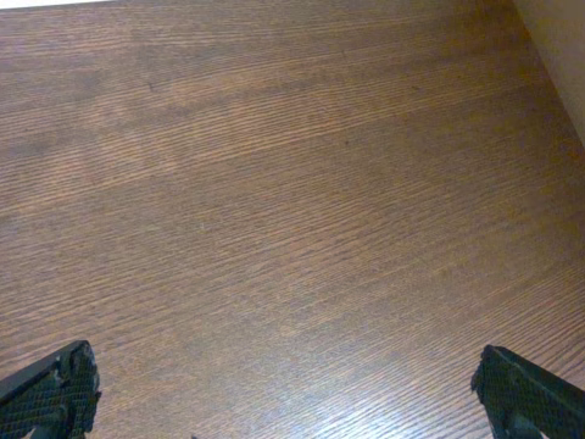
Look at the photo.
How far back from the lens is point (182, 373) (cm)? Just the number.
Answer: 26
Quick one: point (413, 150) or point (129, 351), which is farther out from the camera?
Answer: point (413, 150)
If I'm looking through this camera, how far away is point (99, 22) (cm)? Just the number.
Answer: 30
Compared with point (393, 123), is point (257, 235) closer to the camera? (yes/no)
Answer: Yes.
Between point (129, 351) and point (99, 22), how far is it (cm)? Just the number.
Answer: 25
